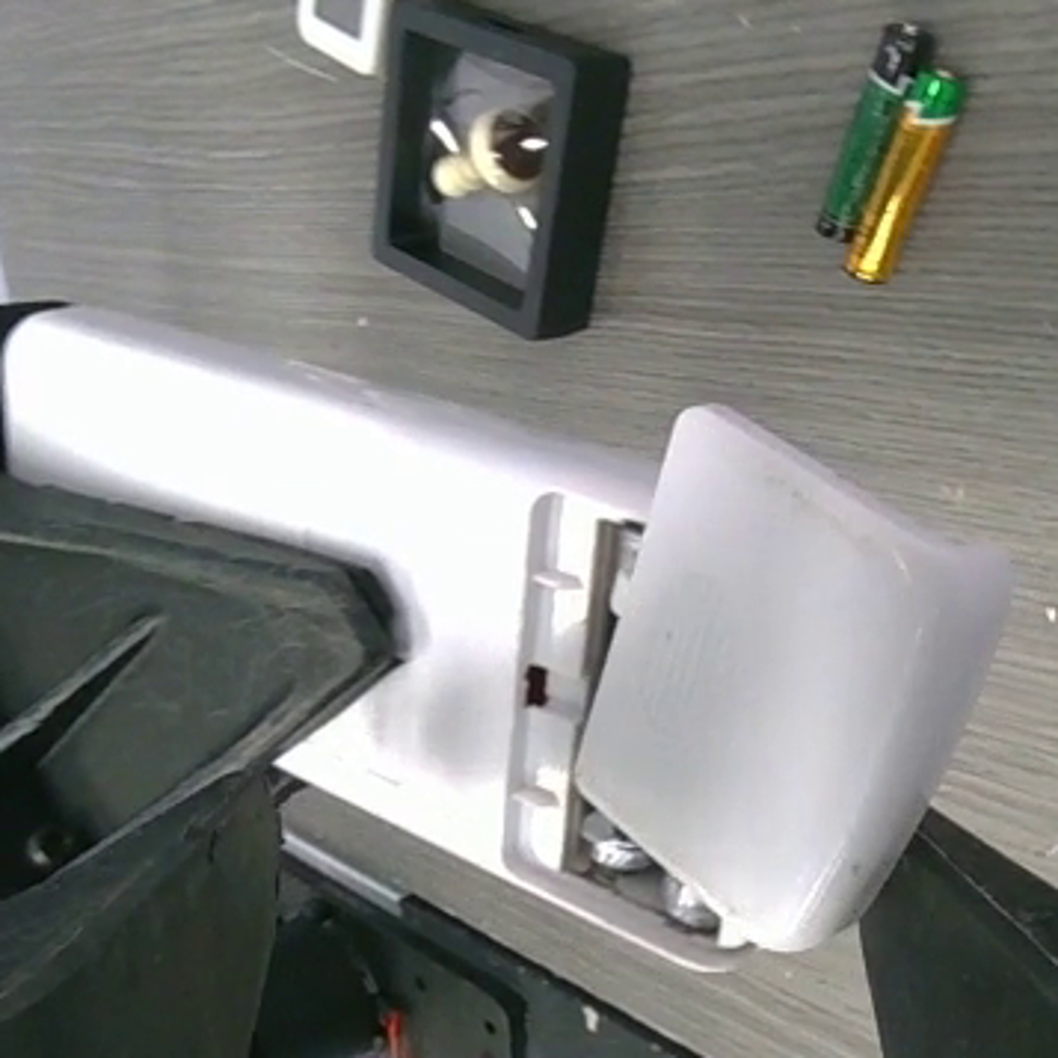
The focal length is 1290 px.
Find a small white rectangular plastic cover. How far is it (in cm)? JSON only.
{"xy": [807, 635], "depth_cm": 11.9}
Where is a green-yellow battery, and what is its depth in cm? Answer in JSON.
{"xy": [937, 99], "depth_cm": 24.8}
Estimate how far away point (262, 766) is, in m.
0.166
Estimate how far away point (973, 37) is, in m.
0.248
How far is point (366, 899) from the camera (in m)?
0.521
